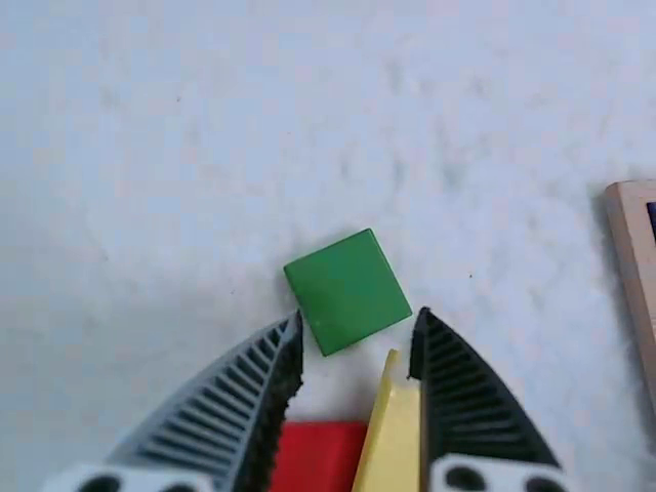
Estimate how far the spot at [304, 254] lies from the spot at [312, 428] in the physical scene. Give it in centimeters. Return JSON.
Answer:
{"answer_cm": 6.1}
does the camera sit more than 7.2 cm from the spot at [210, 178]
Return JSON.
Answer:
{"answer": true}
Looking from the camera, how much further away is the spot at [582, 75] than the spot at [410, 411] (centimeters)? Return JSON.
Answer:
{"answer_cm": 3.5}
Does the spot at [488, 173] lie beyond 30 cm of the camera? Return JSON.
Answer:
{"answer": false}
